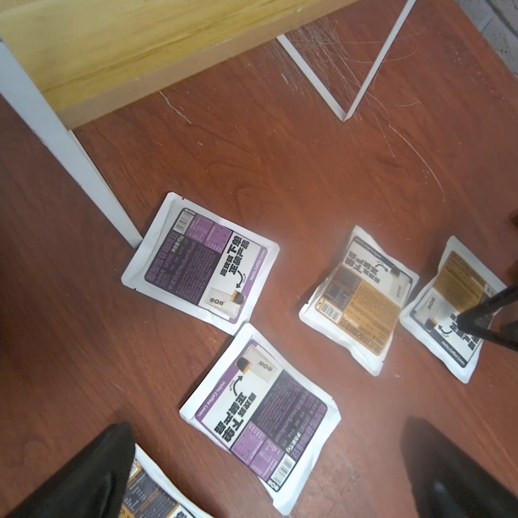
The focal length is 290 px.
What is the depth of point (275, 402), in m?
0.262
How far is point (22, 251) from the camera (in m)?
0.264
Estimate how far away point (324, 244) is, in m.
0.320
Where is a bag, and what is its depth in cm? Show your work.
Location: (255, 405)
Edges: (211, 369), (315, 463)
Apparent size = sqrt((315 - 211)**2 + (463 - 369)**2) = 140 px
True size ~ 12.1 cm
Depth = focal length * true size / apparent size = 290 * 12.1 / 140 = 25.1 cm
